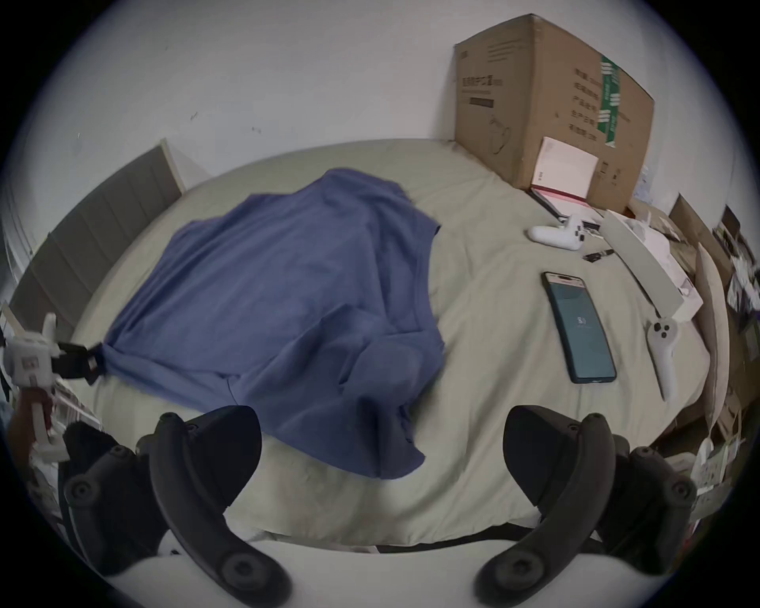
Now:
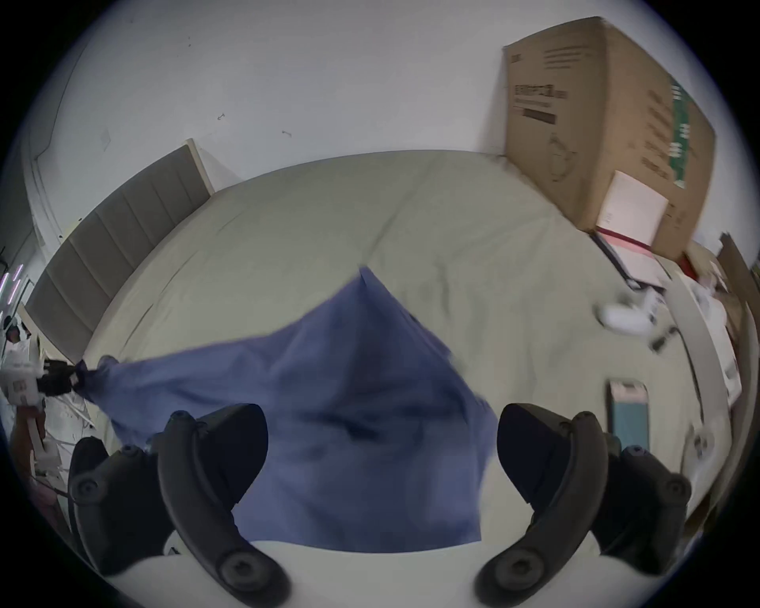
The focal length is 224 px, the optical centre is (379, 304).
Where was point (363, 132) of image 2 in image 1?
[326, 126]
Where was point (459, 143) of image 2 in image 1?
[413, 132]
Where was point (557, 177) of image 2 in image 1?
[495, 150]
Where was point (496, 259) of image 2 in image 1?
[439, 204]
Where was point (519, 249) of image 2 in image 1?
[459, 198]
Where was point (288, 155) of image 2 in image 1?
[257, 150]
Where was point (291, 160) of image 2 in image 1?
[259, 154]
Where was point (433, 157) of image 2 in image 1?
[389, 144]
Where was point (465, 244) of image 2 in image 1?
[414, 196]
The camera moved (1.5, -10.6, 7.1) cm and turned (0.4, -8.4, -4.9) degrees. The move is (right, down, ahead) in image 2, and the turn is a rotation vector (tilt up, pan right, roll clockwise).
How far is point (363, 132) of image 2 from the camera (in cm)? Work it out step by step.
Match in image 1: (326, 126)
Lens distortion: too large to triangulate
Depth by eye ≈ 74.6 cm
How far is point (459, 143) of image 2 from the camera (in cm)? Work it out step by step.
Match in image 1: (413, 132)
Lens distortion: too large to triangulate
Depth by eye ≈ 72.8 cm
